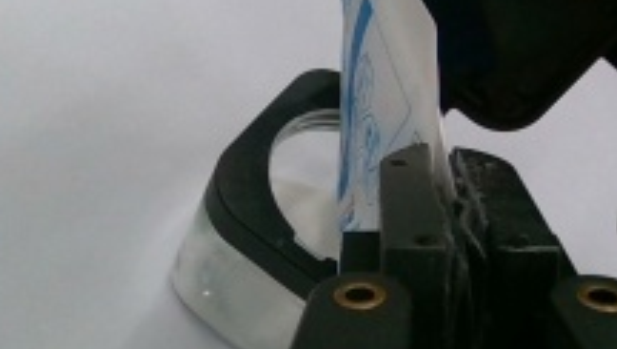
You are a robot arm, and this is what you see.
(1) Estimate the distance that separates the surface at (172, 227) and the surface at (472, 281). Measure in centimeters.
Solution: Approx. 18.7 centimeters
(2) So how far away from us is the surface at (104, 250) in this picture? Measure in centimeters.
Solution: Approx. 24.3 centimeters
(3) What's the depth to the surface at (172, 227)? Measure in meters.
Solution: Approx. 0.257 meters
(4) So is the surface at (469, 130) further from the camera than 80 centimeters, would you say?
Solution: No
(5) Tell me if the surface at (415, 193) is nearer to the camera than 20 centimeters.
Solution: Yes
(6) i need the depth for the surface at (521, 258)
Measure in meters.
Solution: Approx. 0.079 meters
